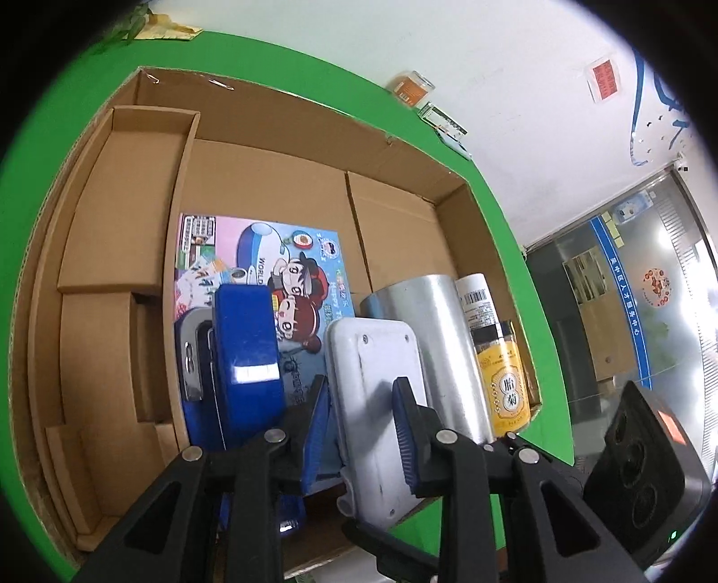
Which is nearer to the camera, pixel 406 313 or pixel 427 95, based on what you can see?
pixel 406 313

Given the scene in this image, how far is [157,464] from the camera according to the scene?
0.092m

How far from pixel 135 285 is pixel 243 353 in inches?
3.01

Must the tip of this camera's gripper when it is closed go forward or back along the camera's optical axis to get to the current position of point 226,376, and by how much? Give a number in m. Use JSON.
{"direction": "back", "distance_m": 0.039}

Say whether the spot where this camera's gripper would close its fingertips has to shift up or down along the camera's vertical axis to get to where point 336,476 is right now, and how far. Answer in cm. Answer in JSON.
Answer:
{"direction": "down", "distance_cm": 5.9}

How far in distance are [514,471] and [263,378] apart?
9.3 cm

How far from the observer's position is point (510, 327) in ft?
0.745

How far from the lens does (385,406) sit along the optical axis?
122 mm

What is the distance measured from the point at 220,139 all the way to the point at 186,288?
0.179 m

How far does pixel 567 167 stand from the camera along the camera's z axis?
3.364 ft

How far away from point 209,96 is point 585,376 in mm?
2645

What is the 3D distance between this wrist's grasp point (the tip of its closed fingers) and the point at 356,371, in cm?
1.3

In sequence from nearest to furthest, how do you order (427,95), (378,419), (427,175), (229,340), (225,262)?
(229,340) < (378,419) < (225,262) < (427,175) < (427,95)

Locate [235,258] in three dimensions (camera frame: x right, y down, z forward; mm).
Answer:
(-75, -31, 154)

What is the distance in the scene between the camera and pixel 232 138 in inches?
8.41

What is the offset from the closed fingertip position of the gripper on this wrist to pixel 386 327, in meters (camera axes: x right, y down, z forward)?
(0.014, -0.026, 0.009)

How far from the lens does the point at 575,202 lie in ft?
4.560

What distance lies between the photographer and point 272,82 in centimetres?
31.8

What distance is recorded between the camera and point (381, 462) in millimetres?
110

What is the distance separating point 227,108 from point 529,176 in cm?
142.4

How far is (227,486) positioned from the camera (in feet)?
0.208

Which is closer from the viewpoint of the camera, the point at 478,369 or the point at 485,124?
the point at 478,369

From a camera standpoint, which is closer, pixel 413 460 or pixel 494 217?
pixel 413 460

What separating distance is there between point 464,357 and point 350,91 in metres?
0.568

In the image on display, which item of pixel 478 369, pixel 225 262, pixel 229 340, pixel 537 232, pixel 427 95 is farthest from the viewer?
pixel 537 232

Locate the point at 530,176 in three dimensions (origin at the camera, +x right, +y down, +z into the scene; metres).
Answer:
(0.870, -0.679, 1.094)

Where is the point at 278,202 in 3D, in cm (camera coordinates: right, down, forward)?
(-7.3, -9.6, 23.1)
